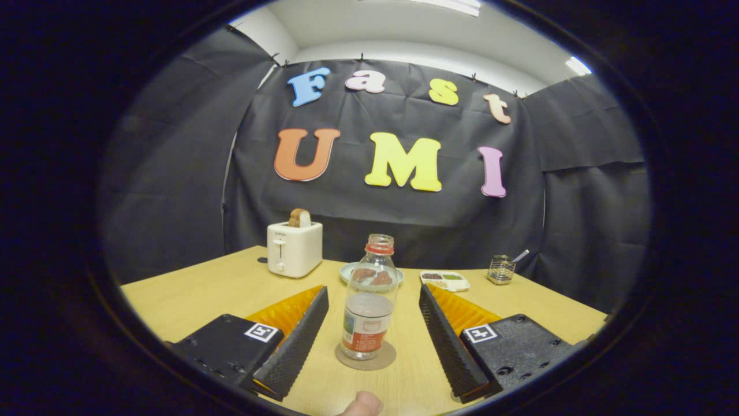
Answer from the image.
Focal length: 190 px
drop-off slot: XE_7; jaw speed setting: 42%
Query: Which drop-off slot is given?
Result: Slot XE_7
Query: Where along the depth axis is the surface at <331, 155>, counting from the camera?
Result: 80.5 cm
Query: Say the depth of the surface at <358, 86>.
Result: 83.1 cm
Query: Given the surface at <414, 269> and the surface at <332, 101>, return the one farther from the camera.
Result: the surface at <332, 101>
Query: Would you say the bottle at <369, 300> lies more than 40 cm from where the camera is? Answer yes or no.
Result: no
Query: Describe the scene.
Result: A light wooden table stands in front of black cloth decorated with colorful letters reading "Fast UMI". On it are a clear bottle, a white toaster with bread, some dishes and a small wire holder. Two black and orange gripper jaws reach in from the sides, and a fingertip shows at the bottom.
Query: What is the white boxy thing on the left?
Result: It is a toaster with bread sticking out of the top.
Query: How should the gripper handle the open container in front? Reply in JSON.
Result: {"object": "clear plastic bottle", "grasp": "close the jaws gently around the sides of the body", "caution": "keep it upright because it has no cap, and avoid squeezing hard"}
